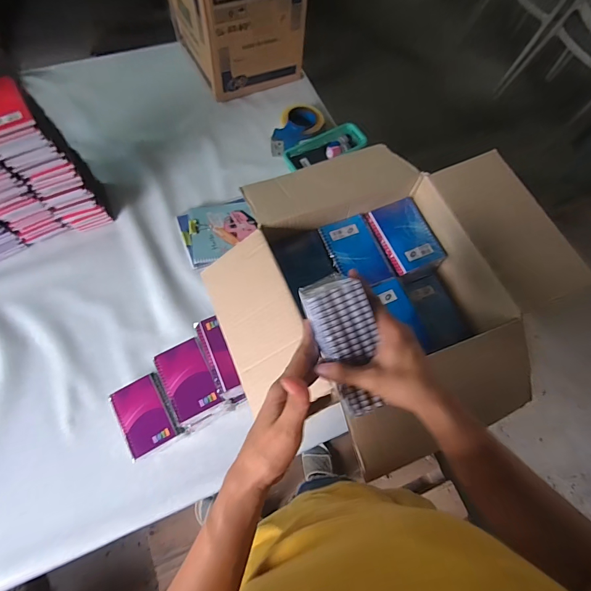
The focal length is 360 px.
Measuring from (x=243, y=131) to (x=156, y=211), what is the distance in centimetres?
36.3

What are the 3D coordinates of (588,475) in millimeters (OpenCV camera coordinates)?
(1415, 868, 1737)

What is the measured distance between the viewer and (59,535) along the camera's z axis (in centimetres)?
65.4

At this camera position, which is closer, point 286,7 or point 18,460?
point 18,460

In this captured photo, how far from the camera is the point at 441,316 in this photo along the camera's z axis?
66.1cm

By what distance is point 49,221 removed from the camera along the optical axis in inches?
33.20

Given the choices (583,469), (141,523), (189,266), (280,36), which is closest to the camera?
(141,523)

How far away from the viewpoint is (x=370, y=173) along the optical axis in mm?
690

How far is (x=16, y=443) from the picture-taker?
71.6 centimetres

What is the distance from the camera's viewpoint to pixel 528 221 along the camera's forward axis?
587 millimetres

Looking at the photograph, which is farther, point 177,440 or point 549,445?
point 549,445

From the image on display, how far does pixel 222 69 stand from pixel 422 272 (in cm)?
82.9

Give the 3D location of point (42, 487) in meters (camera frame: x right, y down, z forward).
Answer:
(-0.482, 0.366, 0.686)

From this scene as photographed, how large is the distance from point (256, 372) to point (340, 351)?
217 mm

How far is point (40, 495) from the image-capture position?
68.1cm

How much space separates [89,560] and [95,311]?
3.972 feet

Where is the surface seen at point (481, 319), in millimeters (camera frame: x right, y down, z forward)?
(312, 41, 604)

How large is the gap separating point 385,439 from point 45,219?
2.843 feet

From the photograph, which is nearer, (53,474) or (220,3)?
(53,474)

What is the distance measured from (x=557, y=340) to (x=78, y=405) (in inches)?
83.52

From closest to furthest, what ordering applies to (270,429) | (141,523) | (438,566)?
(438,566) → (270,429) → (141,523)

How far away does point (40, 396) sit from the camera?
0.750 meters

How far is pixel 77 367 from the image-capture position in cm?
77.5
